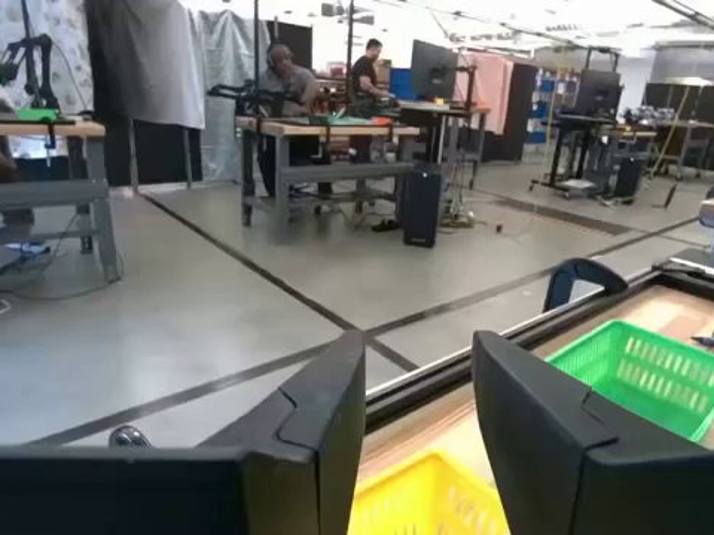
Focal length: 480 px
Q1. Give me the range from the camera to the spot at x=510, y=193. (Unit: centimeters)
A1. ~552.3 centimeters

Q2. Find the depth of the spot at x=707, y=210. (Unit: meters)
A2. ~1.481 meters

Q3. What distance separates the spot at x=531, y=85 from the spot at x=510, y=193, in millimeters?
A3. ~1368 millimeters

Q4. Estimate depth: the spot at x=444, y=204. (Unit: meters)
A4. ~4.577 meters

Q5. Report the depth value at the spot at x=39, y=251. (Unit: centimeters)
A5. ~311.8 centimeters

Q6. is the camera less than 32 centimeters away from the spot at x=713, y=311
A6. no

